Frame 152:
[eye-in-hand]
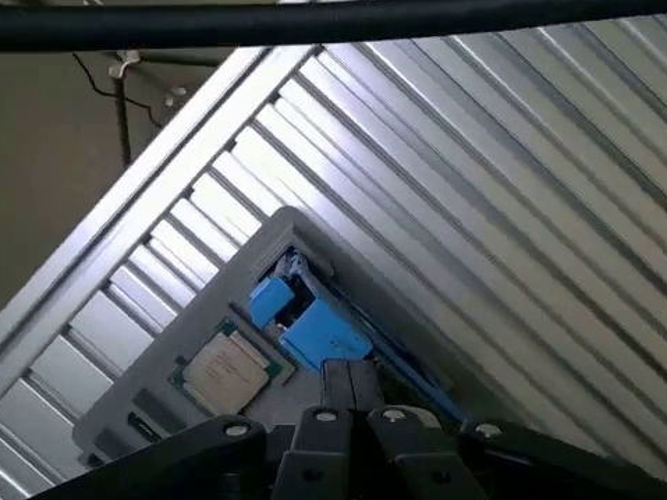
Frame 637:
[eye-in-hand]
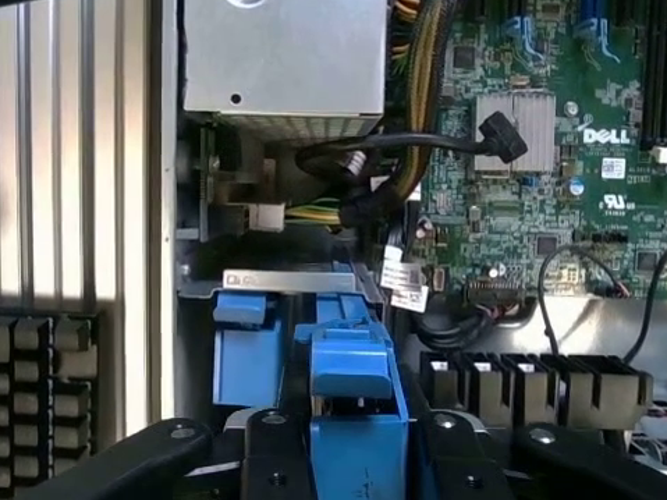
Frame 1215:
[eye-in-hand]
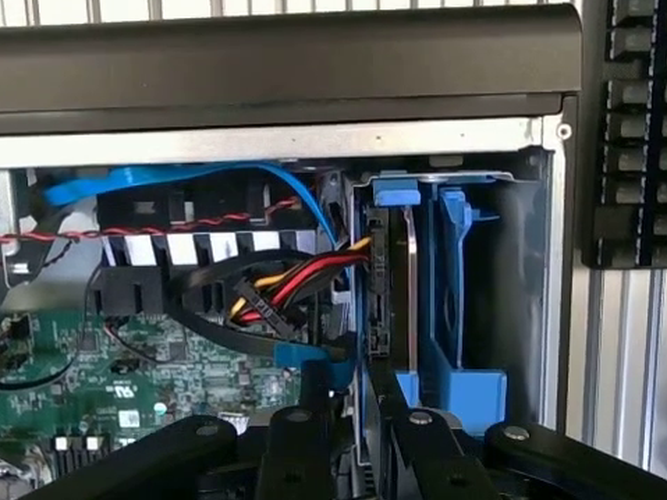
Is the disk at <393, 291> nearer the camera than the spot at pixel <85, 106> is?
nope
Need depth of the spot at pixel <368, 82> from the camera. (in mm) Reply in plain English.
The spot at pixel <368, 82> is at a depth of 178 millimetres.
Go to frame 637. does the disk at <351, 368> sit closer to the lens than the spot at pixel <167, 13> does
yep
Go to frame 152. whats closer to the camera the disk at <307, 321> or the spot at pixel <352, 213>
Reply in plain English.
Out of the disk at <307, 321> and the spot at pixel <352, 213>, closest to the camera is the disk at <307, 321>.
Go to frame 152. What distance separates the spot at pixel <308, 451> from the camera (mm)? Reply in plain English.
The camera's distance to the spot at pixel <308, 451> comes out to 95 millimetres.
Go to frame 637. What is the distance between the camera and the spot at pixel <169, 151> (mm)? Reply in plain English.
The image puts the spot at pixel <169, 151> at a depth of 166 millimetres.
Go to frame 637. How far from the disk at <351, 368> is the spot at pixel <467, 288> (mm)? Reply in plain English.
As the crow flies, the spot at pixel <467, 288> to the disk at <351, 368> is 221 millimetres.
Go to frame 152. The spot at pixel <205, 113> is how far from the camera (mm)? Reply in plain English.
Measured from the camera, the spot at pixel <205, 113> is 338 millimetres away.
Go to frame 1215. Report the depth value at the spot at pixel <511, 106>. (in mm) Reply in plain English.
The distance between the lens and the spot at pixel <511, 106> is 182 millimetres.
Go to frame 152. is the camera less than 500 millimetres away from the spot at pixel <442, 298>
yep
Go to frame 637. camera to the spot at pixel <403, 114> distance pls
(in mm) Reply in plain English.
The distance between the lens and the spot at pixel <403, 114> is 265 millimetres.
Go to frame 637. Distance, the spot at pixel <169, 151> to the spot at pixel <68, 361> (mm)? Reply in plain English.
Between the spot at pixel <169, 151> and the spot at pixel <68, 361>, the distance is 215 millimetres.
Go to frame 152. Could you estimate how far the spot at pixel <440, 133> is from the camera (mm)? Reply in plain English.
The camera is separated from the spot at pixel <440, 133> by 345 millimetres.
